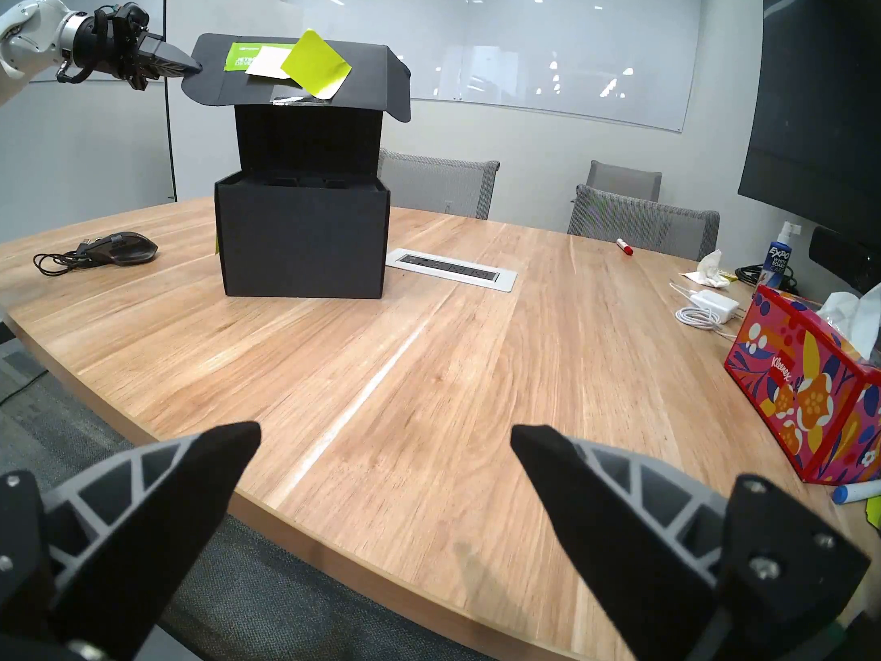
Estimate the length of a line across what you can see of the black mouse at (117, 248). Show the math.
Actual span: about 13.1 cm
Edges: (78, 253), (156, 244)
Span in the image = sqrt((156 - 78)^2 + (253 - 244)^2) = 79 px
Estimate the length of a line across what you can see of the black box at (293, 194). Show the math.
Actual span: about 28.0 cm
Edges: (292, 296), (296, 87)
Span in the image = sqrt((296 - 292)^2 + (296 - 87)^2) = 209 px
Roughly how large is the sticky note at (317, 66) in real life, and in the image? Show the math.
Actual span: about 7.6 cm
Edges: (293, 46), (340, 85)
Span in the image = sqrt((340 - 293)^2 + (85 - 46)^2) = 61 px
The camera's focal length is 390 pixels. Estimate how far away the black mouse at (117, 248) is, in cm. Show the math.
Distance from the camera = focal length * actual span / span in the image = 390 * 13.1 / 79 = 64.7 cm
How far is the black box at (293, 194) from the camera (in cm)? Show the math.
Distance from the camera = focal length * actual span / span in the image = 390 * 28.0 / 209 = 52.2 cm
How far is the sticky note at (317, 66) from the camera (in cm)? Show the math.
Distance from the camera = focal length * actual span / span in the image = 390 * 7.6 / 61 = 48.6 cm
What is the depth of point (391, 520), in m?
0.247
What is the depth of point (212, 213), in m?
1.015
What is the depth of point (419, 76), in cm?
269.8
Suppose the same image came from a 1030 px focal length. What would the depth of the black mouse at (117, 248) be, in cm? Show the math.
Distance from the camera = focal length * actual span / span in the image = 1030 * 13.1 / 79 = 170.8 cm
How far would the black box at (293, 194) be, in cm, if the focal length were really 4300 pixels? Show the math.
Distance from the camera = focal length * actual span / span in the image = 4300 * 28.0 / 209 = 576.1 cm
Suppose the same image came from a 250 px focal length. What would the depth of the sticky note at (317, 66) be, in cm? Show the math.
Distance from the camera = focal length * actual span / span in the image = 250 * 7.6 / 61 = 31.1 cm
